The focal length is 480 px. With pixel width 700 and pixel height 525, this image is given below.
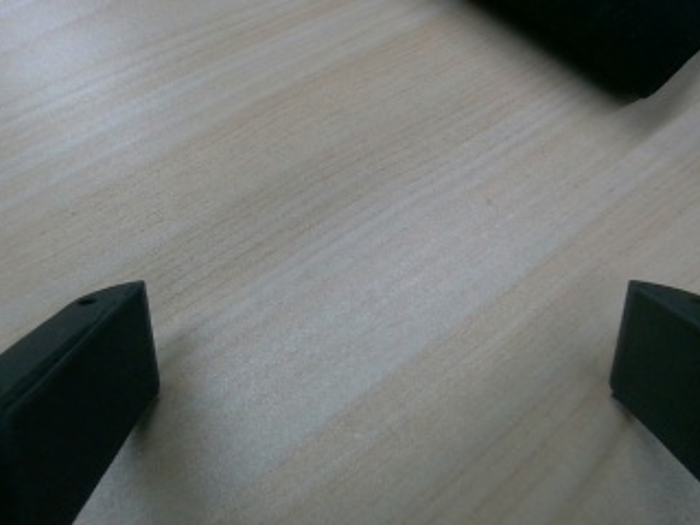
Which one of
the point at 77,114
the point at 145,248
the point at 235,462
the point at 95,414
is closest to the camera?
the point at 95,414

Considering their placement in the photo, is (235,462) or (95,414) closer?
(95,414)

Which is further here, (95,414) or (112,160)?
(112,160)

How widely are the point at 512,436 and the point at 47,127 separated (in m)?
0.150

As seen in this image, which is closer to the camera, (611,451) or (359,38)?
(611,451)

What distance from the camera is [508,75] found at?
0.152m

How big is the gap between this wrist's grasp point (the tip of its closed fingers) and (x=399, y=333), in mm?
10

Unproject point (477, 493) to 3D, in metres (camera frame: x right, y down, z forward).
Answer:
(0.026, 0.047, 0.095)

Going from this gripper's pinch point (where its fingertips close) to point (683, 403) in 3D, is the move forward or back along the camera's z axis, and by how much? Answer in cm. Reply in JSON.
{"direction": "back", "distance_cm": 3.9}

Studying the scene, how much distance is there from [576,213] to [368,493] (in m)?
0.089

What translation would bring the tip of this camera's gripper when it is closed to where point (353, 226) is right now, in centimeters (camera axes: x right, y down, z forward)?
(-0.8, -1.7, 1.0)

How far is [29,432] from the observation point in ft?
0.181

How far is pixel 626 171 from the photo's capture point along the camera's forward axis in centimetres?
13.5

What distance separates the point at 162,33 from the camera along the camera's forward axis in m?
0.157

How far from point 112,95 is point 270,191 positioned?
0.062m

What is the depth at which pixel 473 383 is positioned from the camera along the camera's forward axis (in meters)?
0.106

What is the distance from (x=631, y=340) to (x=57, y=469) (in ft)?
0.301

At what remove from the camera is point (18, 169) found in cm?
13.0

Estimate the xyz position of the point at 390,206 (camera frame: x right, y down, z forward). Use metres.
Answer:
(0.011, -0.015, 0.127)

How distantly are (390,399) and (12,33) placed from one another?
0.169 meters

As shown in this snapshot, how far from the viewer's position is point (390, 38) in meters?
0.159

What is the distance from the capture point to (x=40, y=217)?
0.123 meters

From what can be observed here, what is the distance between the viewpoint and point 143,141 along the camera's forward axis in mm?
136

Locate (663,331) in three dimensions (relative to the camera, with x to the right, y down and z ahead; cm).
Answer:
(5.1, 1.1, 7.7)

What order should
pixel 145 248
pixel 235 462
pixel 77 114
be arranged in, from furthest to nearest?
1. pixel 77 114
2. pixel 145 248
3. pixel 235 462

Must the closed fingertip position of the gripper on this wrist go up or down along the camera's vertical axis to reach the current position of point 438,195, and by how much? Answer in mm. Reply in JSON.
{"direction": "up", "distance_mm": 26}

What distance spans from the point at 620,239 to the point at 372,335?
7.1cm
